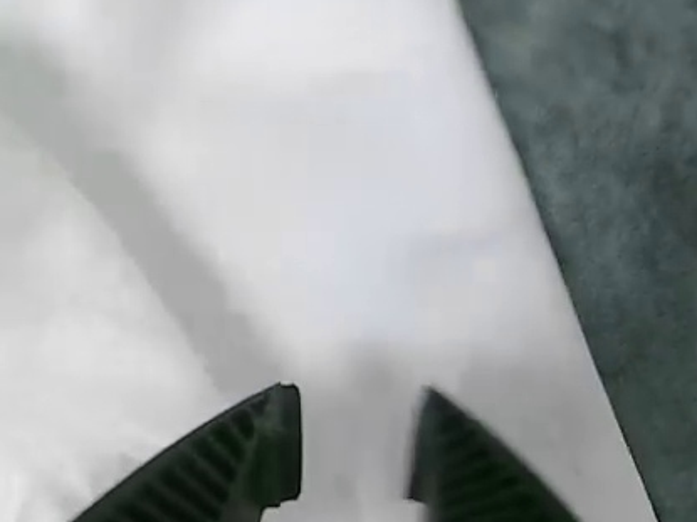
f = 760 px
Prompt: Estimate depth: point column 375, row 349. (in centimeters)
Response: 16.0

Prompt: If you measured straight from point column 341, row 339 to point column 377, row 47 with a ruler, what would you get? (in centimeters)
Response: 5.9

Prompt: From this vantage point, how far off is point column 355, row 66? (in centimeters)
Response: 14.5

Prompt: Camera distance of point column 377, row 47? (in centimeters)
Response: 14.4

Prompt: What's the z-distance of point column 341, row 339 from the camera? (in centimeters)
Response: 15.8

